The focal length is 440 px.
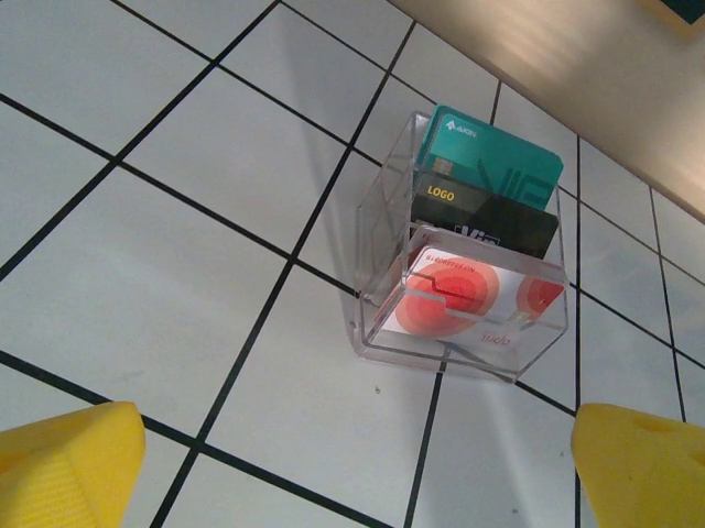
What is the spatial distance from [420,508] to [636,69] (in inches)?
17.41

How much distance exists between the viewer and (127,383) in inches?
6.78

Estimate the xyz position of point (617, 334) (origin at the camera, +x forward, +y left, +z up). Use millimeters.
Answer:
(319, -197, -51)

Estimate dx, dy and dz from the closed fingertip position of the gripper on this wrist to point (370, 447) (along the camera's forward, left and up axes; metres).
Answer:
(0.109, -0.008, -0.050)

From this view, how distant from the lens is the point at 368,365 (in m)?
0.222

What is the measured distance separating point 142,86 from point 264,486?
216 mm

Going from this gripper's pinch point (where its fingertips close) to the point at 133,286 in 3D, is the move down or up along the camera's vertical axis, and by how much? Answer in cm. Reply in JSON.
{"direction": "up", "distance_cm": 2.5}

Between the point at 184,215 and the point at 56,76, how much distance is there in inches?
3.89

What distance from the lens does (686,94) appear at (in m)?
0.417

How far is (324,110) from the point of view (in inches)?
11.61

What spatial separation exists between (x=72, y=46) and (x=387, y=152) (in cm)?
19.3

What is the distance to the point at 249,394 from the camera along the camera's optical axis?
0.624ft

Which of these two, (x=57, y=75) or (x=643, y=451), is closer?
(x=643, y=451)

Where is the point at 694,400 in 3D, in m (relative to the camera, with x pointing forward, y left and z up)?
(0.323, -0.258, -0.101)

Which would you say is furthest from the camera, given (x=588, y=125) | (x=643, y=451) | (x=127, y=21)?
(x=588, y=125)

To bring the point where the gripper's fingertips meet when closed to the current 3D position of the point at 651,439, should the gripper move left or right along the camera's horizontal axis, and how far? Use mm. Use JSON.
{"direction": "right", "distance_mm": 50}

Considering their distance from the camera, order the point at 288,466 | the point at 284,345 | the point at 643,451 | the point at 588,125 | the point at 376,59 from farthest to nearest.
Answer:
the point at 588,125 > the point at 376,59 > the point at 284,345 > the point at 288,466 > the point at 643,451

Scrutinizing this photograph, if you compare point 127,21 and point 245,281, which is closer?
point 245,281

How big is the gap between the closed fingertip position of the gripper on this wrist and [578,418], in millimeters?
48

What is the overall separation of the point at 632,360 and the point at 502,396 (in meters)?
0.135

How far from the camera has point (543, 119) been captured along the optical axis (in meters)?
0.422

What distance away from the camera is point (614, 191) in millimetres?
417

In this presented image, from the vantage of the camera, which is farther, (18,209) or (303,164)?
(303,164)

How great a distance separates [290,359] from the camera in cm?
20.6

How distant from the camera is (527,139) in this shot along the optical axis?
1.284ft

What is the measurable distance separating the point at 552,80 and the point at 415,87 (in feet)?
0.605

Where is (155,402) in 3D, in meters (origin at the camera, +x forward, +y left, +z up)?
(0.174, 0.078, -0.054)
